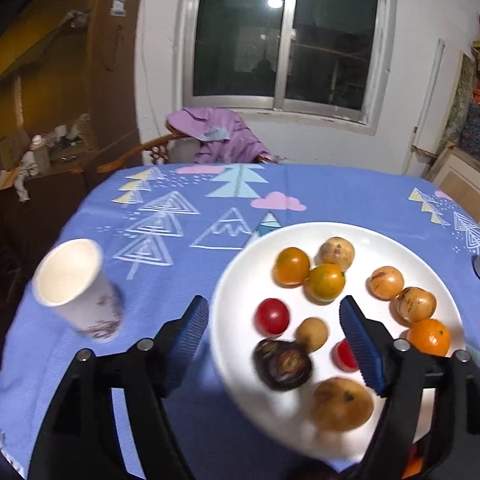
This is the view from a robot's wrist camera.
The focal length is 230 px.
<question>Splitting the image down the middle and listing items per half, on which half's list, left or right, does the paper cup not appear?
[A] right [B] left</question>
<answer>A</answer>
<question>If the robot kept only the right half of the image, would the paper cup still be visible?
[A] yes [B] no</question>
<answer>B</answer>
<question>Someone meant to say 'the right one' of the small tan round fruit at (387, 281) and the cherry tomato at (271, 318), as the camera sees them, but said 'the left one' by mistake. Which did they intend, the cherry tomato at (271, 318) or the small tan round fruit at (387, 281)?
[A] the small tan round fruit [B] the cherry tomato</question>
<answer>A</answer>
